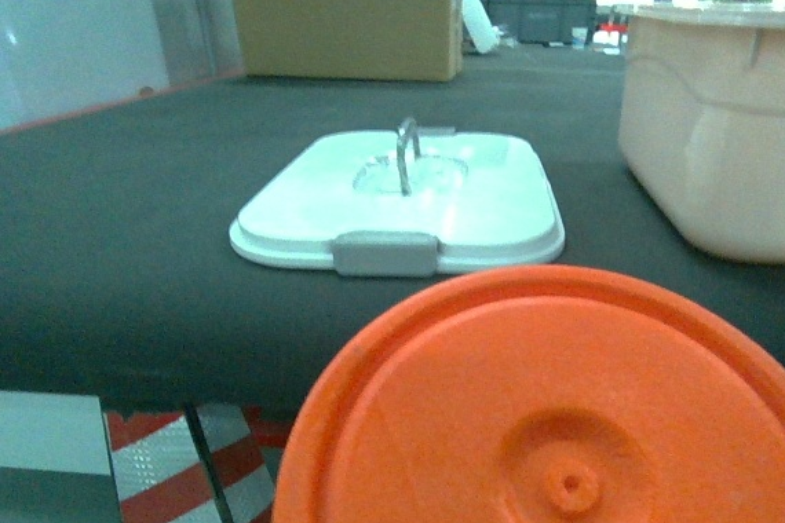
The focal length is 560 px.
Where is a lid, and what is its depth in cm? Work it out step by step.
Position in the image: (510, 215)
Endpoints: (245, 205), (554, 199)
Size in the image = sqrt((554 - 245)**2 + (205 - 199)**2) = 309 px
Actual size ~ 23.8 cm
Depth = focal length * actual size / size in the image = 560 * 23.8 / 309 = 43.1 cm
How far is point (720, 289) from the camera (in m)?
0.337
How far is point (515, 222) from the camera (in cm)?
39.6
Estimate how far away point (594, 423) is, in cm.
7.4
